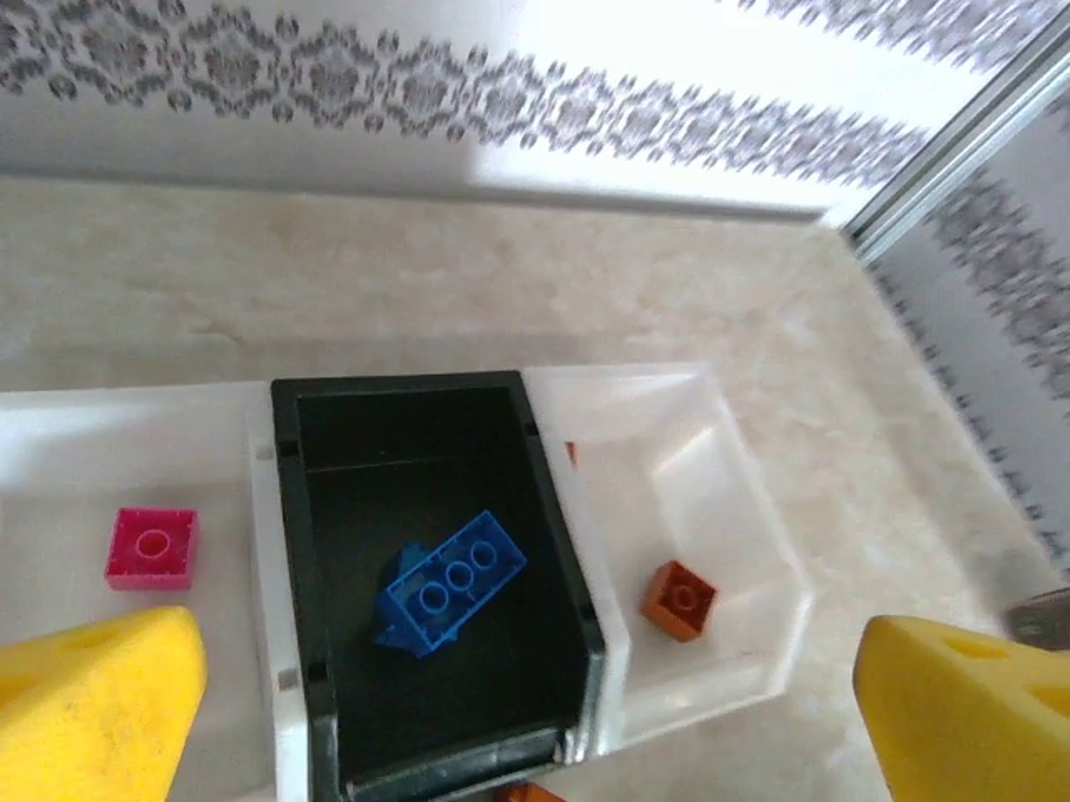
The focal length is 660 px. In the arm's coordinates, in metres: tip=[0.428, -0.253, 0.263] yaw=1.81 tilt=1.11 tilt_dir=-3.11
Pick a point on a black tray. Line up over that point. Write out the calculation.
Black tray: at (392, 463)
Spot straight below the gripper: (333, 774)
Error right in the picture ~ 0.014 m
Error up in the picture ~ 0.157 m
Picture right, in the arm's axes = (cos(yaw), sin(yaw)) = (cos(1.81), sin(1.81)) = (-0.237, 0.972)
Picture up, in the arm's axes = (-sin(yaw), cos(yaw)) = (-0.972, -0.237)
Move = error right * picture right + error up * picture up = 0.014 * (-0.237, 0.972) + 0.157 * (-0.972, -0.237) = (-0.156, -0.024) m
Goal = tip + move = (0.428, -0.253) + (-0.156, -0.024) = (0.272, -0.277) m
Length of the move = sqrt((-0.156)**2 + (-0.024)**2) = 0.158 m
Lined up to begin with (within 0.02 m)? 0.158 >= 0.02, so no
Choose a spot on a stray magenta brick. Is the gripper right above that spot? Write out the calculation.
Stray magenta brick: at (154, 542)
Spot straight below the gripper: (333, 774)
Error right in the picture ~ -0.087 m
Error up in the picture ~ 0.090 m
Picture right, in the arm's axes = (cos(yaw), sin(yaw)) = (cos(1.81), sin(1.81)) = (-0.237, 0.972)
Picture up, in the arm's axes = (-sin(yaw), cos(yaw)) = (-0.972, -0.237)
Move = error right * picture right + error up * picture up = -0.087 * (-0.237, 0.972) + 0.090 * (-0.972, -0.237) = (-0.067, -0.106) m
Goal = tip + move = (0.428, -0.253) + (-0.067, -0.106) = (0.361, -0.359) m
Length of the move = sqrt((-0.067)**2 + (-0.106)**2) = 0.125 m
Lined up (within 0.02 m)? 0.125 >= 0.02, so no
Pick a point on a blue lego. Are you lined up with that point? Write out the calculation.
Blue lego: at (440, 588)
Spot straight below the gripper: (333, 774)
Error right in the picture ~ 0.034 m
Error up in the picture ~ 0.074 m
Picture right, in the arm's axes = (cos(yaw), sin(yaw)) = (cos(1.81), sin(1.81)) = (-0.237, 0.972)
Picture up, in the arm's axes = (-sin(yaw), cos(yaw)) = (-0.972, -0.237)
Move = error right * picture right + error up * picture up = 0.034 * (-0.237, 0.972) + 0.074 * (-0.972, -0.237) = (-0.080, 0.016) m
Goal = tip + move = (0.428, -0.253) + (-0.080, 0.016) = (0.348, -0.237) m
Length of the move = sqrt((-0.080)**2 + 0.016**2) = 0.082 m
Lined up (within 0.02 m)? 0.082 >= 0.02, so no
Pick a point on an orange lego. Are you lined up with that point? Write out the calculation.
Orange lego: at (677, 602)
Spot straight below the gripper: (333, 774)
Error right in the picture ~ 0.181 m
Error up in the picture ~ 0.097 m
Picture right, in the arm's axes = (cos(yaw), sin(yaw)) = (cos(1.81), sin(1.81)) = (-0.237, 0.972)
Picture up, in the arm's axes = (-sin(yaw), cos(yaw)) = (-0.972, -0.237)
Move = error right * picture right + error up * picture up = 0.181 * (-0.237, 0.972) + 0.097 * (-0.972, -0.237) = (-0.137, 0.153) m
Goal = tip + move = (0.428, -0.253) + (-0.137, 0.153) = (0.291, -0.100) m
Length of the move = sqrt((-0.137)**2 + 0.153**2) = 0.205 m
Lined up (within 0.02 m)? 0.205 >= 0.02, so no
